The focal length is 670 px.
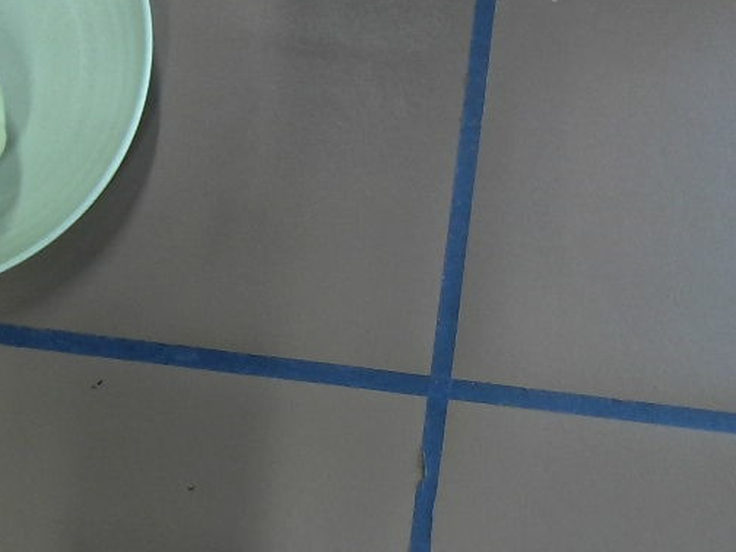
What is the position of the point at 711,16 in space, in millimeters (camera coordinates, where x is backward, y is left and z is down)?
(-347, -175, -132)

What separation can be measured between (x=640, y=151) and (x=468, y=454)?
0.173 meters

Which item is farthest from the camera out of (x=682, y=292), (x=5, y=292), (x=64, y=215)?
(x=682, y=292)

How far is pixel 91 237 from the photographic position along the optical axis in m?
0.319

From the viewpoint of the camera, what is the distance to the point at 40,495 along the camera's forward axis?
30.8cm

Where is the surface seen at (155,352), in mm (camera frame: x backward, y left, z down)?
(-317, 100, 36)

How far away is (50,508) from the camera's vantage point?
308mm

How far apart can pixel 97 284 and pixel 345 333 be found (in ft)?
0.391

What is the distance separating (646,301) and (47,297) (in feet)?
0.945

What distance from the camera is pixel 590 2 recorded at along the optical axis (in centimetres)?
34.3

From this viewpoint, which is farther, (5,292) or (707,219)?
(707,219)

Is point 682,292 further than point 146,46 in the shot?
Yes

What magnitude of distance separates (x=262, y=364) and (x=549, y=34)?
21.6cm

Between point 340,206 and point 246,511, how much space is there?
151mm

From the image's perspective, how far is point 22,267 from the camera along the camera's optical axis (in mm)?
316

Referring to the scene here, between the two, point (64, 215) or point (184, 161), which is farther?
point (184, 161)

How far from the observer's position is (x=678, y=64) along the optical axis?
13.53 inches

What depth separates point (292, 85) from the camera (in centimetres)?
33.1

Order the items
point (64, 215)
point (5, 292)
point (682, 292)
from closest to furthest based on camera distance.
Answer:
1. point (64, 215)
2. point (5, 292)
3. point (682, 292)

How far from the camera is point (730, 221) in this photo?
339 mm

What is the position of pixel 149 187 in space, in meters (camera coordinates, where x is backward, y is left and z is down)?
(-0.323, 0.104, -0.042)

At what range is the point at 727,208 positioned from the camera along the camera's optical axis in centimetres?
34.0

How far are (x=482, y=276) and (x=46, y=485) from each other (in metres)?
0.227
